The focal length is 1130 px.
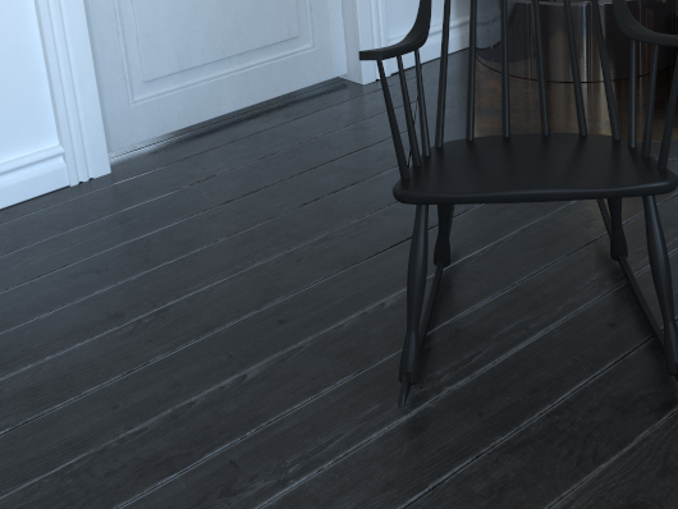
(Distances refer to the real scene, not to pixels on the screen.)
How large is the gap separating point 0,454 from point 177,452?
12.5 inches

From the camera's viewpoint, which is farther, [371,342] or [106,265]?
[106,265]

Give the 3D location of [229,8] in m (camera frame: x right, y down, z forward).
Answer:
(-0.34, -0.75, 3.41)

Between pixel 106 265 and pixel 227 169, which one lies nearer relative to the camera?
pixel 106 265

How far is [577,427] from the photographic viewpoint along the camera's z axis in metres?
2.03

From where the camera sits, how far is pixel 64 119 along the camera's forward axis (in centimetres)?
312

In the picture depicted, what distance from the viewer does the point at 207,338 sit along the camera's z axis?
7.95 ft

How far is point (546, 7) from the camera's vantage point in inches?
138

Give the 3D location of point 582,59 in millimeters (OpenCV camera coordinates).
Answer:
(783, -620, 3540)

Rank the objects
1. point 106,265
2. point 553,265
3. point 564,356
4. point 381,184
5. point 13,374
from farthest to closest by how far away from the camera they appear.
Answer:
1. point 381,184
2. point 106,265
3. point 553,265
4. point 13,374
5. point 564,356

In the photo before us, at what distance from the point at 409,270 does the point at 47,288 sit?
0.99 metres

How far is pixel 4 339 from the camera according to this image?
250cm

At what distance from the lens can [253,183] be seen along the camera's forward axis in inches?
122

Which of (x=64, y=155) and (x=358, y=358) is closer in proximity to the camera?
(x=358, y=358)

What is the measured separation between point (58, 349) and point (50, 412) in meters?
0.22

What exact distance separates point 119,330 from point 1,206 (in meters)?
0.80

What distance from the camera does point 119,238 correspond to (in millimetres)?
2880

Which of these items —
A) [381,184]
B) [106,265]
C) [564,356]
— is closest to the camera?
[564,356]

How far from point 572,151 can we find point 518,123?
110 cm

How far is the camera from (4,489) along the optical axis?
207 centimetres

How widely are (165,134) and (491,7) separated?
1136 mm

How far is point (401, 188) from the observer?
6.69ft

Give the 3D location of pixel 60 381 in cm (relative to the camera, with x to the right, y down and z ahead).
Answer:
(-54, 24, 234)
